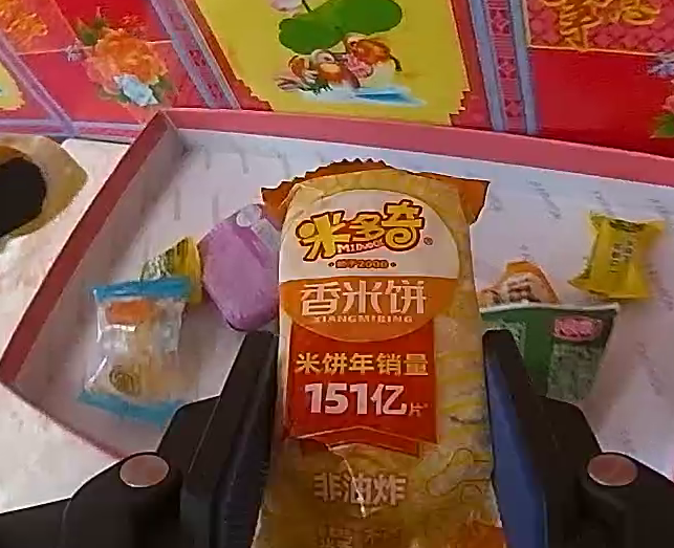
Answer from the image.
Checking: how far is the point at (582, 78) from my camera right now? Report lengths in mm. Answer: 213 mm
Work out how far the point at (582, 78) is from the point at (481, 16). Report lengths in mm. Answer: 44 mm
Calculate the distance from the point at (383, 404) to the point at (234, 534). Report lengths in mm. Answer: 34 mm
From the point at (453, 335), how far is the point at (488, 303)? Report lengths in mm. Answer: 124 mm
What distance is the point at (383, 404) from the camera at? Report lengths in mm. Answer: 103 mm
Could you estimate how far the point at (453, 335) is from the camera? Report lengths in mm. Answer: 110 mm
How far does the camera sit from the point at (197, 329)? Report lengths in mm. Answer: 285 mm
